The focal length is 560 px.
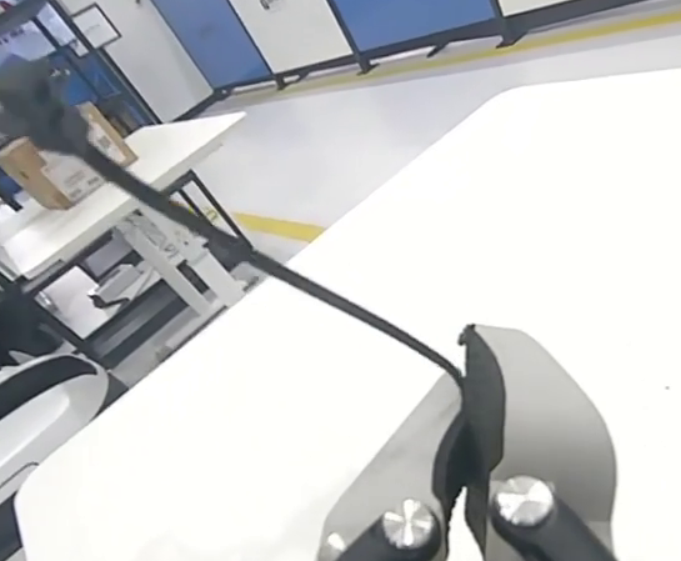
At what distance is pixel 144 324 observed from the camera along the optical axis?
2210 mm

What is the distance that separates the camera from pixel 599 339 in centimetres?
26.1

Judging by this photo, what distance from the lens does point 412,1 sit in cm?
317.0

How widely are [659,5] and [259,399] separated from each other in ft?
8.393

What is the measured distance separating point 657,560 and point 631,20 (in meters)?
2.622

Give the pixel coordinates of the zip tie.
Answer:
(233, 243)

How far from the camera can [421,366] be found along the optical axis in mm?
323

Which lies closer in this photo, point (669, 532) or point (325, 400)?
point (669, 532)

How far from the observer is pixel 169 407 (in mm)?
449

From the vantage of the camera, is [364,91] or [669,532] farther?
[364,91]

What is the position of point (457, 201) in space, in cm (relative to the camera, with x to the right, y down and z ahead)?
(9.7, -6.1, 45.2)

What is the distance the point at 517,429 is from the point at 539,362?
0.017 metres

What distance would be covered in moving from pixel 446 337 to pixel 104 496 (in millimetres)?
252

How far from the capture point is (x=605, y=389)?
0.770 ft

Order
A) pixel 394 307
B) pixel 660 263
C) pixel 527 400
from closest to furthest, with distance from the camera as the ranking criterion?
pixel 527 400, pixel 660 263, pixel 394 307

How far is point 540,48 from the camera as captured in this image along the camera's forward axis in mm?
2566

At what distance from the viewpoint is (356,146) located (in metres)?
2.923

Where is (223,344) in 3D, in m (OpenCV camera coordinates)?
(-0.085, 0.054, 0.480)
